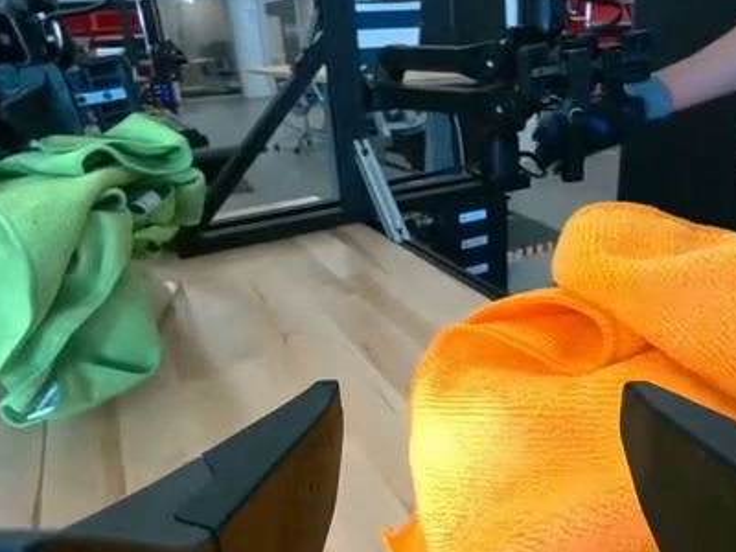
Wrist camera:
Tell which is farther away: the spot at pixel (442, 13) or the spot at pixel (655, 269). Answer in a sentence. Checking the spot at pixel (442, 13) against the spot at pixel (655, 269), the farther from the camera turns out to be the spot at pixel (442, 13).
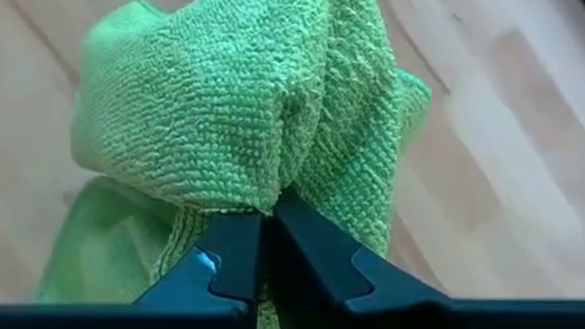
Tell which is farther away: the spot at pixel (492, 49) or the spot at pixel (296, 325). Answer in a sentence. Checking the spot at pixel (492, 49) against the spot at pixel (296, 325), the farther from the camera turns out to be the spot at pixel (492, 49).
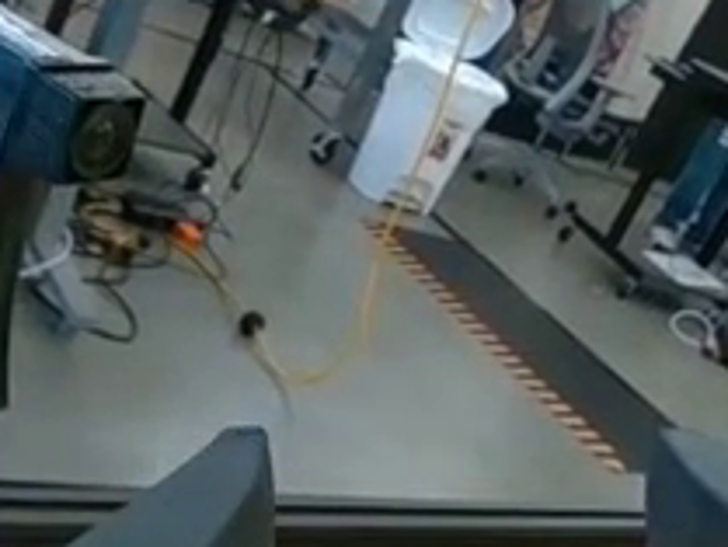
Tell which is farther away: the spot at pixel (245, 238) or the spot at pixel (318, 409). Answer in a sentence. Checking the spot at pixel (245, 238) against the spot at pixel (318, 409), the farther from the camera turns out to be the spot at pixel (245, 238).
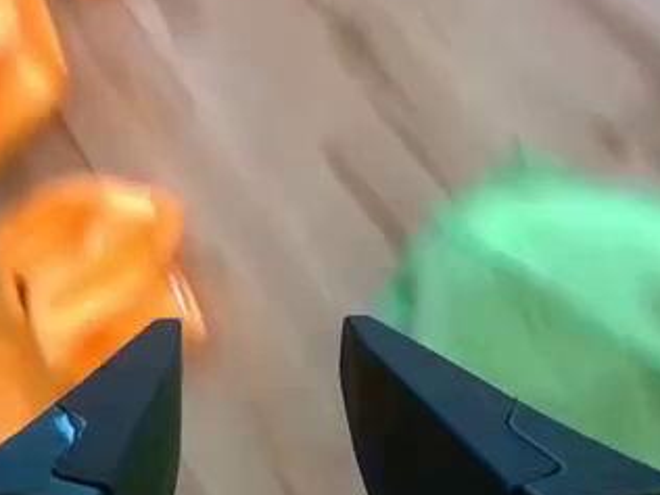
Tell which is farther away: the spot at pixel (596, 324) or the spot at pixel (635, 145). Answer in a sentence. Checking the spot at pixel (596, 324) against the spot at pixel (635, 145), the farther from the camera turns out to be the spot at pixel (635, 145).
